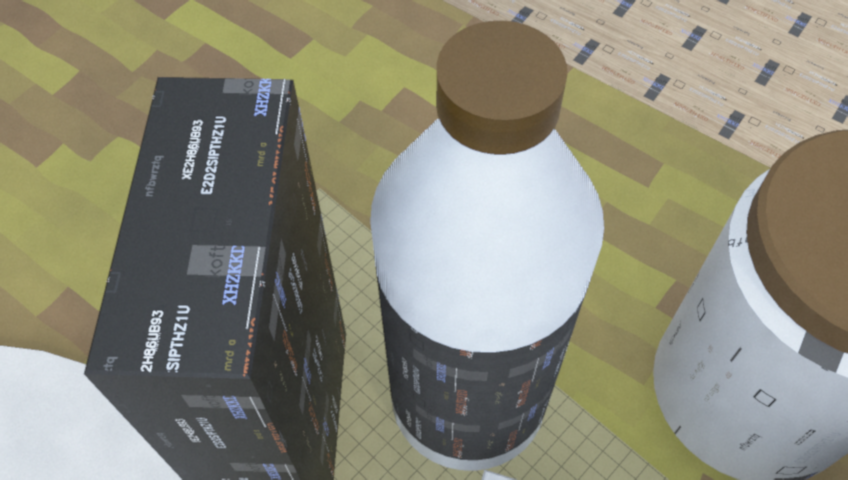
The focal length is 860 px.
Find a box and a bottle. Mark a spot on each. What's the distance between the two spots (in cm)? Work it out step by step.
Box: pixel (224, 290), depth: about 20.7 cm
Bottle: pixel (484, 250), depth: about 22.2 cm
Gap across the image: about 6.4 cm
Depth gap = 22.2 - 20.7 = 1.5 cm
Total distance = sqrt(gap across the image^2 + depth gap^2) = sqrt(6.4^2 + 1.5^2) = 6.6 cm
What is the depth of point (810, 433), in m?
0.297
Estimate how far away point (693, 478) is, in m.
0.358
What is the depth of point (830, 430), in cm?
29.2
